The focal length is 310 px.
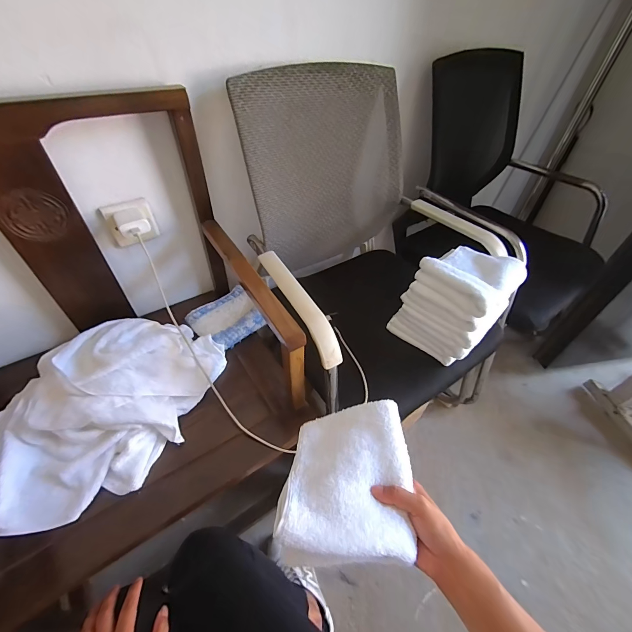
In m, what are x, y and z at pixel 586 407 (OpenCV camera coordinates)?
(1.035, 0.349, 1.181)

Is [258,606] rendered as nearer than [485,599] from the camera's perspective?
No

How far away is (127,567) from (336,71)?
4.026ft

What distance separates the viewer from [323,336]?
0.518 m

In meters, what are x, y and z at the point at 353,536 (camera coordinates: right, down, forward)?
(0.039, 0.232, 0.325)

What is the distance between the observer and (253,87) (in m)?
0.569

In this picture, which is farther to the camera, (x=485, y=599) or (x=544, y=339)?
(x=544, y=339)

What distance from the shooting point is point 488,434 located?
3.316 feet

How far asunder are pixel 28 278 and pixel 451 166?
1301mm

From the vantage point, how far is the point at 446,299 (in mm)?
620

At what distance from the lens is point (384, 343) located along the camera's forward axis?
1225 millimetres

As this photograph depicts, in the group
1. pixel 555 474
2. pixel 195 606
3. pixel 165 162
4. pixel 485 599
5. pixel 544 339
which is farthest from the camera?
pixel 544 339

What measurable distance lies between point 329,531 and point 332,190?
27.51 inches

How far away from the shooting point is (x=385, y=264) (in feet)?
3.818

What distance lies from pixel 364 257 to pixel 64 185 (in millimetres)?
900

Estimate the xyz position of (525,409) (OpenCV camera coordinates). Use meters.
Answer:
(0.767, 0.344, 1.130)

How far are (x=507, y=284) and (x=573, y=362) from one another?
75.3 centimetres

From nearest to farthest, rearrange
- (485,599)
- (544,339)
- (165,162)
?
(485,599) → (165,162) → (544,339)

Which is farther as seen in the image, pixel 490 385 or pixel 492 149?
pixel 490 385

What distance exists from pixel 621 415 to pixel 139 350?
1.478 metres

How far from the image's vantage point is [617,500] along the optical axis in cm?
92.9

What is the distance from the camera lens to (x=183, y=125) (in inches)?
21.37

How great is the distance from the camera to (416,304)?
0.671 m
